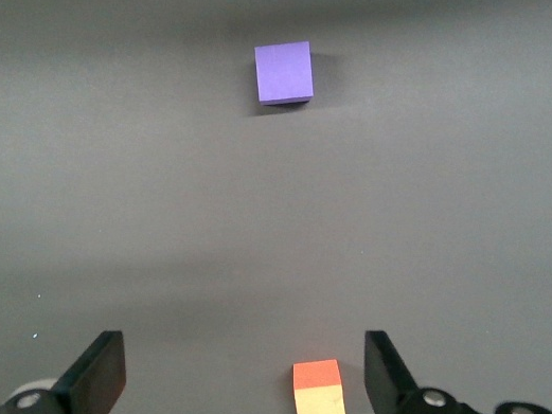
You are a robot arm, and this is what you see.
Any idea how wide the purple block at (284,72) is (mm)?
62
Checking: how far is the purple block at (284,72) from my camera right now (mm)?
464
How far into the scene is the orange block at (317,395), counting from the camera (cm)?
52.1
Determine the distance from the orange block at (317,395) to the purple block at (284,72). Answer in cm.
40.1
